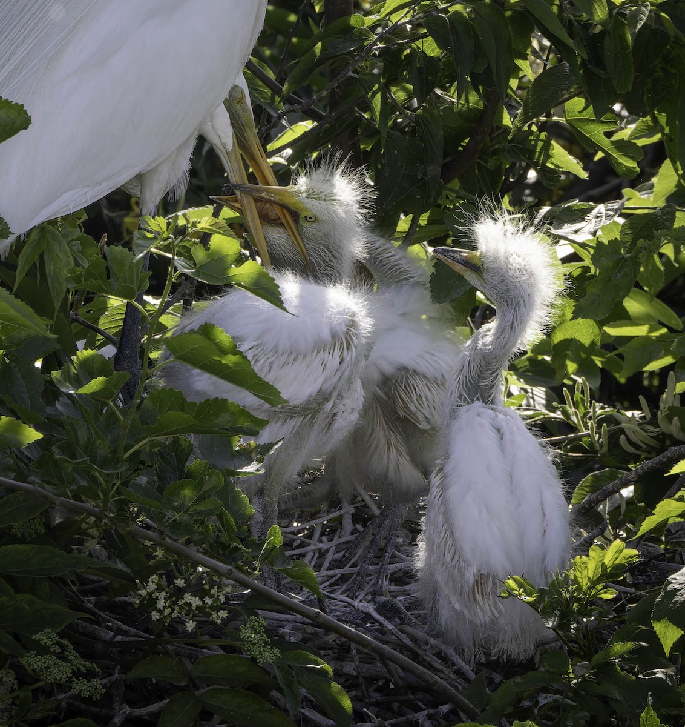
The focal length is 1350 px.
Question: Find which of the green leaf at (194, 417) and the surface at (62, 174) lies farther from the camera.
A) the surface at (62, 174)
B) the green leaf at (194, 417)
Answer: A

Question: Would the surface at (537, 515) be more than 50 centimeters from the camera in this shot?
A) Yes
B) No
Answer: A

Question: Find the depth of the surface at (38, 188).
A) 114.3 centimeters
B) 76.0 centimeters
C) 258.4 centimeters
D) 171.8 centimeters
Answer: A

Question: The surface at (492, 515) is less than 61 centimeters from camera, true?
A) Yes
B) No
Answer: B

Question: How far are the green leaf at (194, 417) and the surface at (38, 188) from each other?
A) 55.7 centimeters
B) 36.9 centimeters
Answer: B

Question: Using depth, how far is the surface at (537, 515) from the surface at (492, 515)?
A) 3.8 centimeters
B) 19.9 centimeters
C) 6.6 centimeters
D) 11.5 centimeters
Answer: A

